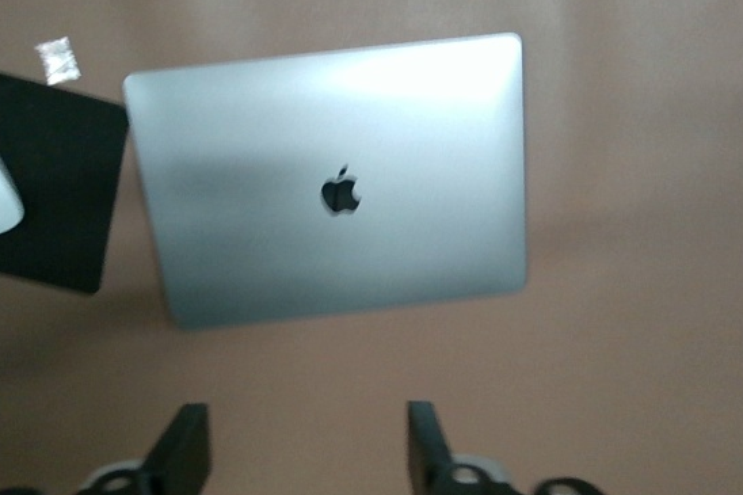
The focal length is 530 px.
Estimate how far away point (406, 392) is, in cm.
47.7
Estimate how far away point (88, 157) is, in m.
0.408
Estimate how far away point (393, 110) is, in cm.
40.9
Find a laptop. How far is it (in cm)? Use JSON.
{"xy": [332, 182], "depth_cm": 41.9}
